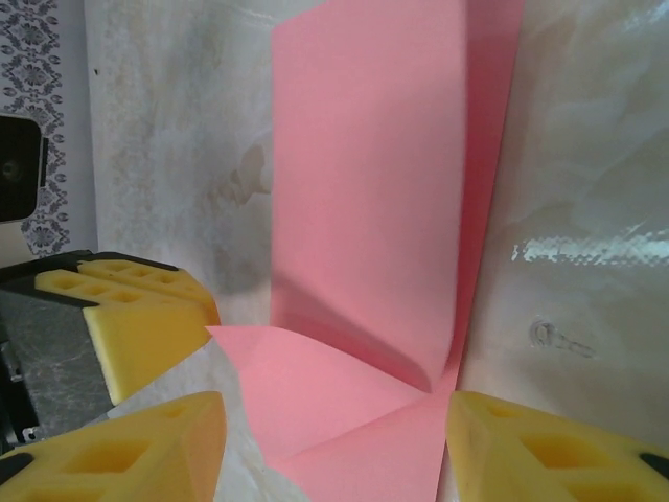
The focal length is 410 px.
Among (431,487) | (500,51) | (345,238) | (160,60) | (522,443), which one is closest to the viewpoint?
(522,443)

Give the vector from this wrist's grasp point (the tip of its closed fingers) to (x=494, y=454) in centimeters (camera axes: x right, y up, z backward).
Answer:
(2.6, 0.2, 2.6)

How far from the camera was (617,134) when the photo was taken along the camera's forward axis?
83 mm

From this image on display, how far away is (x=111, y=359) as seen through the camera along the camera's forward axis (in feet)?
0.399

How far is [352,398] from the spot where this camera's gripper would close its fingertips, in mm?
58

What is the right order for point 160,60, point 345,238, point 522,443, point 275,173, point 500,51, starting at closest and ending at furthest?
point 522,443, point 500,51, point 345,238, point 275,173, point 160,60

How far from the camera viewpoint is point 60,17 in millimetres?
598

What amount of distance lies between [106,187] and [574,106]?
1.850 ft

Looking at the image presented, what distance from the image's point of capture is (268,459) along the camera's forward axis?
0.200 metres

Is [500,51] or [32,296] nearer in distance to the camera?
[500,51]

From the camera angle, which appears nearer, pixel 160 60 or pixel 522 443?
pixel 522 443

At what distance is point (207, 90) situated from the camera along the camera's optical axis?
249 mm

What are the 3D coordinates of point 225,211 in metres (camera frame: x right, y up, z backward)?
(-0.063, 0.025, -0.235)

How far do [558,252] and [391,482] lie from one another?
3.73 inches

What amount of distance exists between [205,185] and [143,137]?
158mm

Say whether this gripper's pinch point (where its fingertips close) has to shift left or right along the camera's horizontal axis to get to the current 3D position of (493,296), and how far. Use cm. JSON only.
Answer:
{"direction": "right", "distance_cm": 4.0}

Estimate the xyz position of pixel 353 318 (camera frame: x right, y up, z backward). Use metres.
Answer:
(0.007, -0.023, -0.149)

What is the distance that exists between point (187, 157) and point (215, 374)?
14.7 cm

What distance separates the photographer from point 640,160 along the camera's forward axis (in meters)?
0.080

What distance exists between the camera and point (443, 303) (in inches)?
4.65

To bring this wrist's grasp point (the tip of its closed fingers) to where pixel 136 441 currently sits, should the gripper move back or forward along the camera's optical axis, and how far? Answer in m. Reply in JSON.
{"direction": "back", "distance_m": 0.024}

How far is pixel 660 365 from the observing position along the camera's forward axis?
7.9 cm

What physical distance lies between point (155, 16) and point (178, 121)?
0.354 ft

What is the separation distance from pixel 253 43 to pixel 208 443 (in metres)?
0.185

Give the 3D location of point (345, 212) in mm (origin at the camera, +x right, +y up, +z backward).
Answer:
(4, 16, -151)

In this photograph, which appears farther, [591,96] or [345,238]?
[345,238]

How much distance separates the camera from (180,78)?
0.287 m
